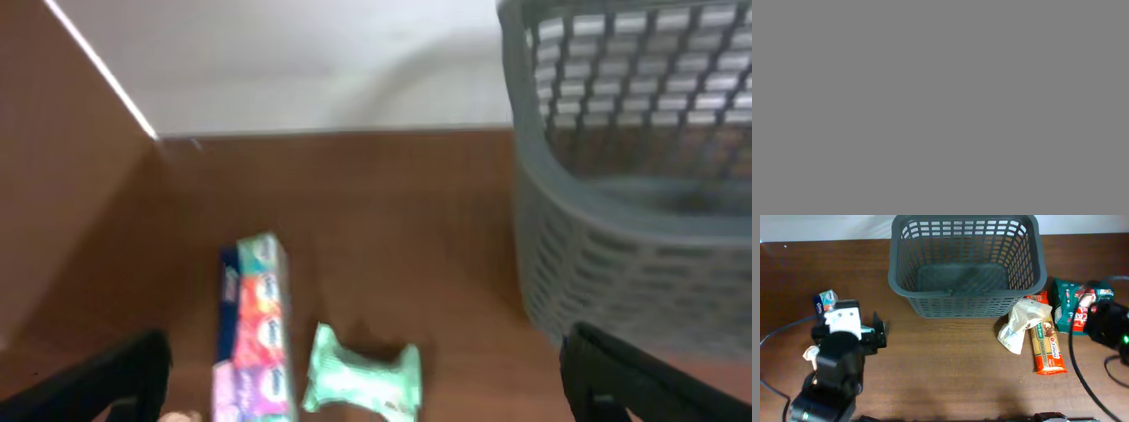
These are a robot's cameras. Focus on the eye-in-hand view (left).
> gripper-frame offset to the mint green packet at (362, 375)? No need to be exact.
1 centimetre to the left / 24 centimetres down / 19 centimetres forward.
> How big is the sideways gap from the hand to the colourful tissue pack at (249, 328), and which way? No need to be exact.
14 centimetres to the left.
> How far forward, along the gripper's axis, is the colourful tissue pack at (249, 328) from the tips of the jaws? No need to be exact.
25 centimetres.
